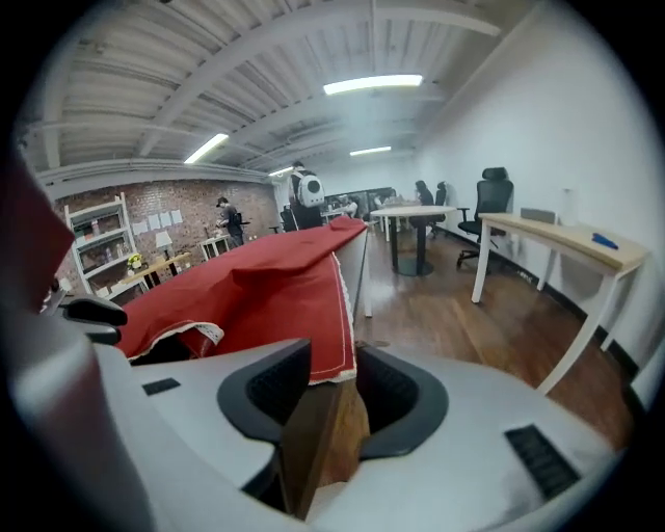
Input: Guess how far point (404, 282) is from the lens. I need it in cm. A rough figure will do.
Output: 164 centimeters
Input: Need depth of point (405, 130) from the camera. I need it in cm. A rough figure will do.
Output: 311 centimeters
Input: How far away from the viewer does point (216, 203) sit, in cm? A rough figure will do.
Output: 365 centimeters
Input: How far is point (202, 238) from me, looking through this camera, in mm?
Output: 3255 millimeters
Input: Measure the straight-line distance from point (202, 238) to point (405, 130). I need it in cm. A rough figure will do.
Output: 589 centimeters
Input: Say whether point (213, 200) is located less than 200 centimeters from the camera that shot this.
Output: no
